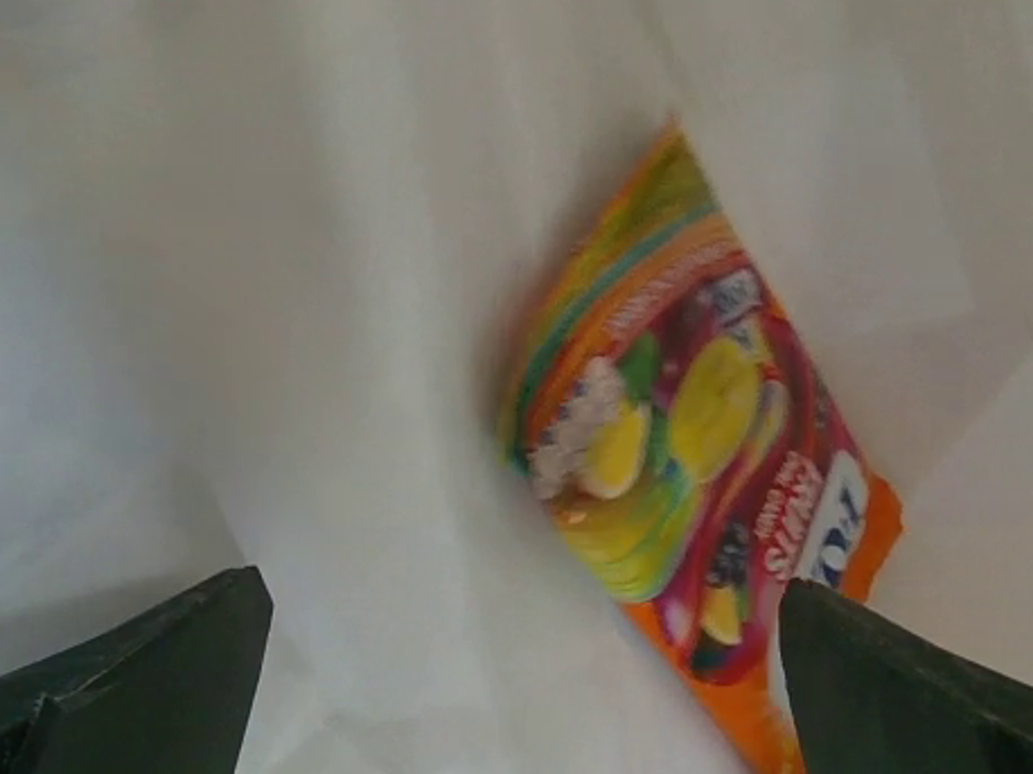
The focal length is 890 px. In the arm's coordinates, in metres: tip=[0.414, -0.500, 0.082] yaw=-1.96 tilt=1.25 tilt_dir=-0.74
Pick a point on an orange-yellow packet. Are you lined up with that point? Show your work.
Orange-yellow packet: at (680, 438)
Going straight down, the gripper lands at: (340, 611)
Error right in the image ≈ 0.084 m
Error up in the image ≈ 0.050 m
Image right, in the arm's axes = (cos(yaw), sin(yaw)) = (cos(-1.96), sin(-1.96)) = (-0.379, -0.925)
Image up, in the arm's axes = (-sin(yaw), cos(yaw)) = (0.925, -0.379)
Move = error right × image right + error up × image up = 0.084 × (-0.379, -0.925) + 0.050 × (0.925, -0.379) = (0.014, -0.097) m
Target = tip + move = (0.414, -0.500) + (0.014, -0.097) = (0.428, -0.597) m
Length of the move = √(0.014² + (-0.097)²) = 0.098 m
Lined up (within 0.02 m)? 0.098 ≥ 0.02, so no
